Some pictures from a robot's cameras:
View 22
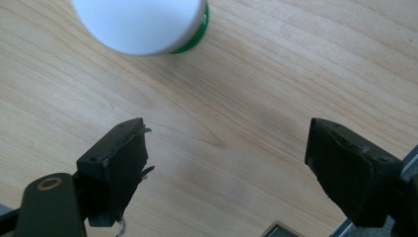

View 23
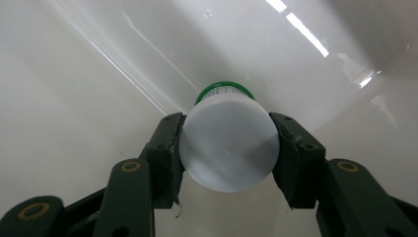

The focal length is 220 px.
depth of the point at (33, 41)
13 cm
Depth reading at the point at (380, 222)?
5 cm
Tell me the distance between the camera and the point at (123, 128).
14 cm
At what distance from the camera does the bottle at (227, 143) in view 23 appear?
8 cm
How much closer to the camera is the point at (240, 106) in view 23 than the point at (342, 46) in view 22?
3 cm
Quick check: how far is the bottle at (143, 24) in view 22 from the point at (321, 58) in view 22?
10 cm
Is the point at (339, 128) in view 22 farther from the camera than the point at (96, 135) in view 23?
no
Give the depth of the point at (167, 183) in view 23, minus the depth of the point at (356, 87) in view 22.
-5 cm
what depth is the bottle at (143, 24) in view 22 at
6 cm
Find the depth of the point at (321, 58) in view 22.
12 cm
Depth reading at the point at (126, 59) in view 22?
12 cm
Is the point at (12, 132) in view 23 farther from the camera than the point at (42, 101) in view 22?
no
